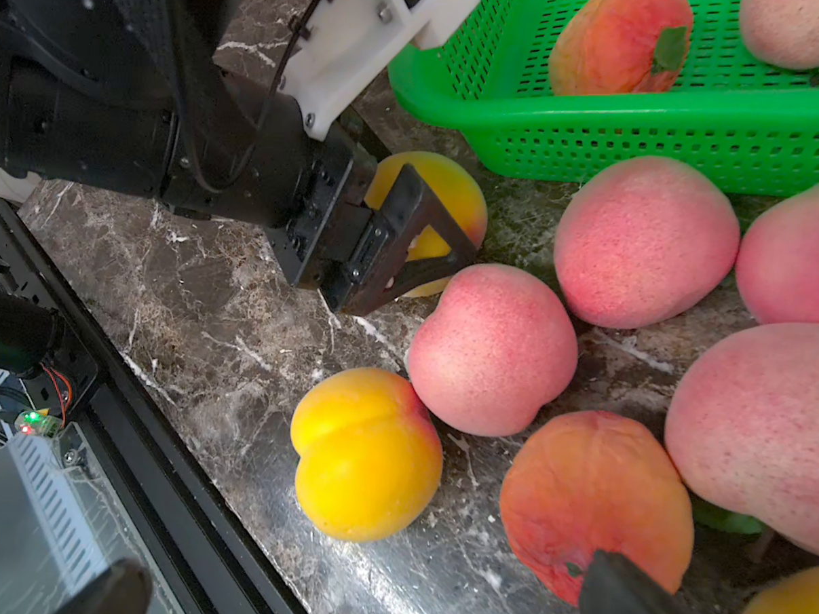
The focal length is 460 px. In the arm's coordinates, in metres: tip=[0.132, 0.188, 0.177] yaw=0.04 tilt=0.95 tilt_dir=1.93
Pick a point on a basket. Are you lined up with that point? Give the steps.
Basket: at (558, 142)
Spot straight below the gripper: (501, 555)
Offset right in the image ≈ 0.060 m
Offset up in the image ≈ 0.190 m
Image right, in the arm's axes = (cos(yaw), sin(yaw)) = (cos(0.04), sin(0.04)) = (0.999, 0.040)
Image up, in the arm's axes = (-sin(yaw), cos(yaw)) = (-0.040, 0.999)
Move = offset right × image right + offset up × image up = 0.060 × (0.999, 0.040) + 0.190 × (-0.040, 0.999) = (0.052, 0.192) m
New position = tip + move = (0.132, 0.188) + (0.052, 0.192) = (0.184, 0.380) m
Distance to move = √(0.052² + 0.192²) = 0.199 m
Lined up (within 0.02 m)? 0.199 ≥ 0.02, so no
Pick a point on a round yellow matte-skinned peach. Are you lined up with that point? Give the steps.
Round yellow matte-skinned peach: at (364, 435)
Spot straight below the gripper: (501, 555)
Offset right in the image ≈ -0.046 m
Offset up in the image ≈ 0.049 m
Image right, in the arm's axes = (cos(yaw), sin(yaw)) = (cos(0.04), sin(0.04)) = (0.999, 0.040)
Image up, in the arm's axes = (-sin(yaw), cos(yaw)) = (-0.040, 0.999)
Move = offset right × image right + offset up × image up = -0.046 × (0.999, 0.040) + 0.049 × (-0.040, 0.999) = (-0.048, 0.047) m
New position = tip + move = (0.132, 0.188) + (-0.048, 0.047) = (0.084, 0.235) m
Distance to move = √((-0.048)² + 0.047²) = 0.067 m
Lined up (within 0.02 m)? 0.067 ≥ 0.02, so no
